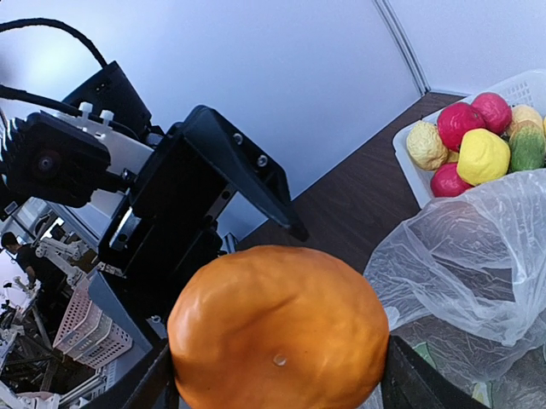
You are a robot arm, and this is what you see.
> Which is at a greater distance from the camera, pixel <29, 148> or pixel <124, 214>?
Pixel <124, 214>
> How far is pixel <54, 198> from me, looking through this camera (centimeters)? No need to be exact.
Approximately 11 centimeters
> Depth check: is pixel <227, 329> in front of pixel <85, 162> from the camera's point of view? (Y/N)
Y
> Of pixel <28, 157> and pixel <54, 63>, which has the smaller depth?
Pixel <28, 157>
